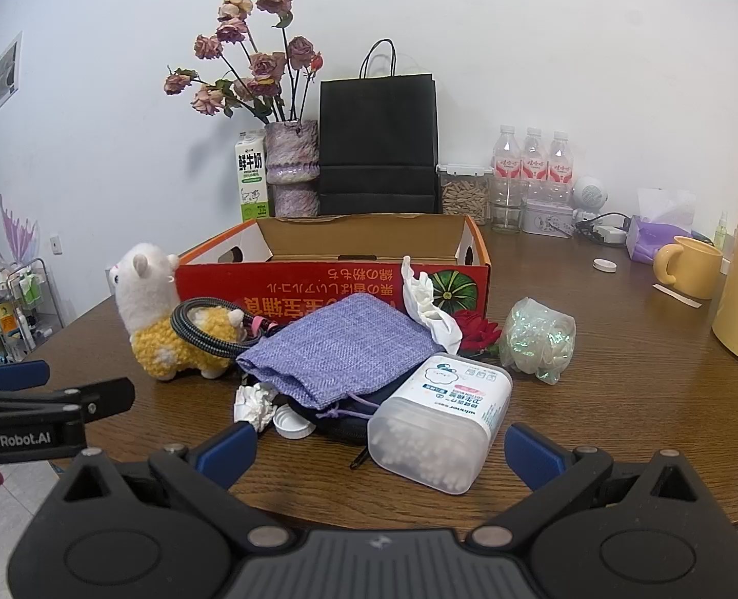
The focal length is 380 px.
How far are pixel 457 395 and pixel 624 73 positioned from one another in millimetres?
917

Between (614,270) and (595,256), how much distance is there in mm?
86

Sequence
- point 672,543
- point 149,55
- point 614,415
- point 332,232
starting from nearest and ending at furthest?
point 672,543
point 614,415
point 332,232
point 149,55

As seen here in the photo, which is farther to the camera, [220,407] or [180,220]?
[180,220]

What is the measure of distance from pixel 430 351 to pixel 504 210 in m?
0.545

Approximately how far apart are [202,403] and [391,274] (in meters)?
0.195

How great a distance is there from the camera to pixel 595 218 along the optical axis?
75.3cm

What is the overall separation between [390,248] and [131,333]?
38.1cm

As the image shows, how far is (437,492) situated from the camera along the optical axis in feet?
0.639

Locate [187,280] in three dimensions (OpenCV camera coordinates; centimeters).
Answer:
(-19.2, -2.4, 37.5)

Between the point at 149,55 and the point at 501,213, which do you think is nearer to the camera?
the point at 501,213

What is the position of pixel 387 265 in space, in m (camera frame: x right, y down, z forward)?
(0.017, -0.030, 0.337)

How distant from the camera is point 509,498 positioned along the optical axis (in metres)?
0.185

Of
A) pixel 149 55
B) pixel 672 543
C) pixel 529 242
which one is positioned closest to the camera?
pixel 672 543

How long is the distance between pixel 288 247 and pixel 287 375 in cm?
40.0

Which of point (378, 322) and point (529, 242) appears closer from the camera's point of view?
point (378, 322)

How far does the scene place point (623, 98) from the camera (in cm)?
66.0

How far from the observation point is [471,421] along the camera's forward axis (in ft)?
0.620

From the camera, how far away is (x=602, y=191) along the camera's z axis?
71.7cm

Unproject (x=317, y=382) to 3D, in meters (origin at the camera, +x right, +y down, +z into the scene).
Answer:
(-0.030, 0.047, 0.213)

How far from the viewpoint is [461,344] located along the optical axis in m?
0.297

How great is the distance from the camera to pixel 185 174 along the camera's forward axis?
1.024 metres

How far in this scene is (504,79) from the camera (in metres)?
0.731
